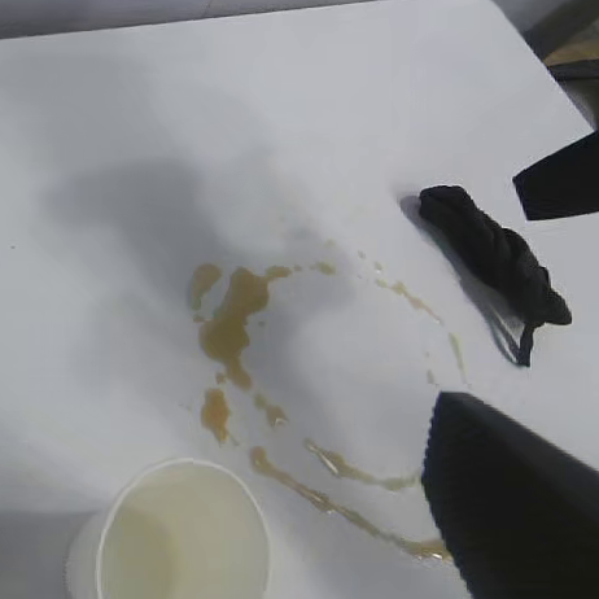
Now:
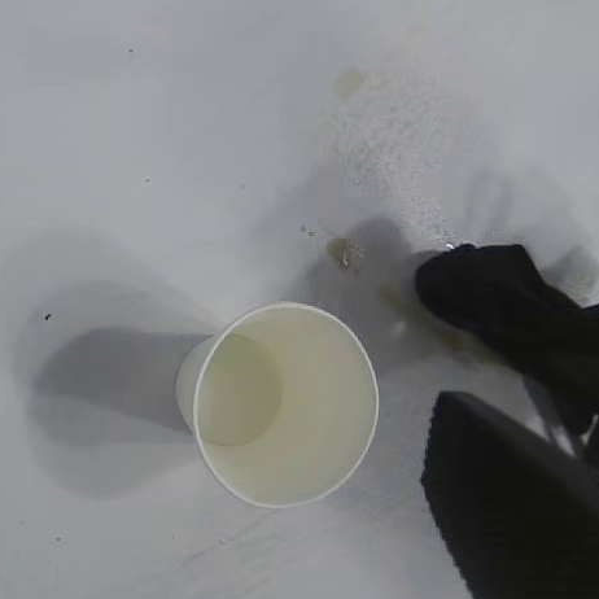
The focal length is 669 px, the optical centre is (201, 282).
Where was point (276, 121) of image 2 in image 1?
[147, 307]
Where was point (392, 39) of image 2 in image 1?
[236, 240]
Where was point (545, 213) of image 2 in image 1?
[379, 376]
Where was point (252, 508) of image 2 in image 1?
out of view
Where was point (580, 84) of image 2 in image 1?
[385, 273]
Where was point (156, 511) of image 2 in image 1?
out of view
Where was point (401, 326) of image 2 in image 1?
[277, 486]
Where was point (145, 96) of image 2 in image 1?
[28, 288]
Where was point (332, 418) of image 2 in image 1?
[229, 574]
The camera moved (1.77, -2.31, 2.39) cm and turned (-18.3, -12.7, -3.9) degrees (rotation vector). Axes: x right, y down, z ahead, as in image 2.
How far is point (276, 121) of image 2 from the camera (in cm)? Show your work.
Match in image 1: (147, 307)
Lens distortion: small
Corrected for the turn = (147, 307) rotated by (18.3, 12.7, 3.9) degrees = (304, 88)
Parallax in y = 88 − 121 = -33 px
Pixels from centre = 88 − 282 = -194 px
Depth = (focal length × move down − pixels from centre × move ahead) / parallax = (669 × (-2.31) − (-194) × 2.39) / (-33) = (-1545.39 − (-463.66)) / (-33) = -1081.73 / (-33) = 32.8 cm
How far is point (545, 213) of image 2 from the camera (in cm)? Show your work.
Match in image 1: (379, 376)
Lens distortion: small
Corrected for the turn = (379, 376) rotated by (18.3, 12.7, 3.9) degrees = (553, 177)
Parallax in y = 177 − 213 = -36 px
Pixels from centre = 177 − 282 = -105 px
Depth = (focal length × move down − pixels from centre × move ahead) / parallax = (669 × (-2.31) − (-105) × 2.39) / (-36) = (-1545.39 − (-250.95)) / (-36) = -1294.44 / (-36) = 36.0 cm
